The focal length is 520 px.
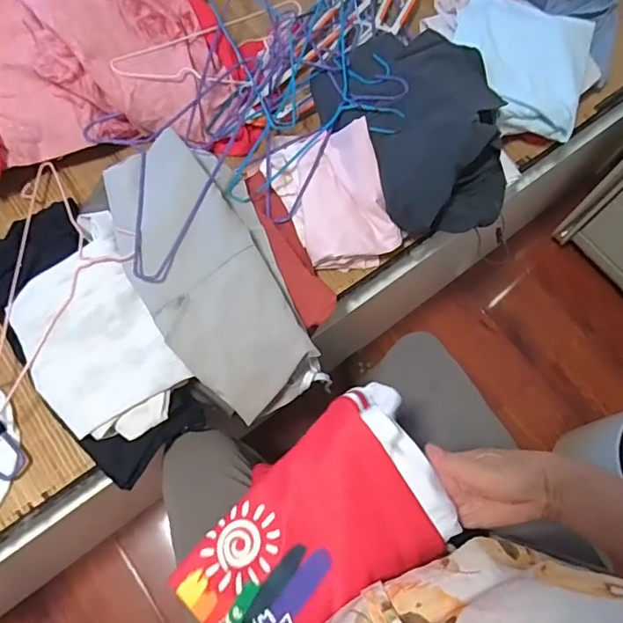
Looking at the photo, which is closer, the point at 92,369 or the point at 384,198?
the point at 92,369

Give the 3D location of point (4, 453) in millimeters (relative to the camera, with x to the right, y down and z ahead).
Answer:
(-369, 171, 626)

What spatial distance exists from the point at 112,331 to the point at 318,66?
1.653 ft

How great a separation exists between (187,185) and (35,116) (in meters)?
0.259

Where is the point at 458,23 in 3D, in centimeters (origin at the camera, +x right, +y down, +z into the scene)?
(23.1, -45.4, 82.0)

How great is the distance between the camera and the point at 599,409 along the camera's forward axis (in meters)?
1.080

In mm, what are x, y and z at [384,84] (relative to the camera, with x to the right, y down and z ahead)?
(107, -333, 766)

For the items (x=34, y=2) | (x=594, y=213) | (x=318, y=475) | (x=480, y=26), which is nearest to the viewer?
(x=318, y=475)

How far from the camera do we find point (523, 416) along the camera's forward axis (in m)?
1.067

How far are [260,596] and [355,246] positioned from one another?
1.476ft

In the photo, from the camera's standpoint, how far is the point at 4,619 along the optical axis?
36.42 inches

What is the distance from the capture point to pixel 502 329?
1.143 m

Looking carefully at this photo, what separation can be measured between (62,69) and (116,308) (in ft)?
1.158

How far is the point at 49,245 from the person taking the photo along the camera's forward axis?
71.2cm

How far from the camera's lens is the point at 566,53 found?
0.776 m

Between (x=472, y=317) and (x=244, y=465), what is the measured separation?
71.0 cm

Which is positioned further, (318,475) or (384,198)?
(384,198)

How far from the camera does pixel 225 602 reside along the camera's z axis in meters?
0.390

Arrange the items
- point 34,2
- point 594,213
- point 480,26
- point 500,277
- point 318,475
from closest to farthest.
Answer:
point 318,475 < point 34,2 < point 480,26 < point 594,213 < point 500,277

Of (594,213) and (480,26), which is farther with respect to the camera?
(594,213)

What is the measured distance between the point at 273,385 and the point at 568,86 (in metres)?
0.625

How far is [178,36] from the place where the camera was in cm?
78.7

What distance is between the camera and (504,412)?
1.072 meters
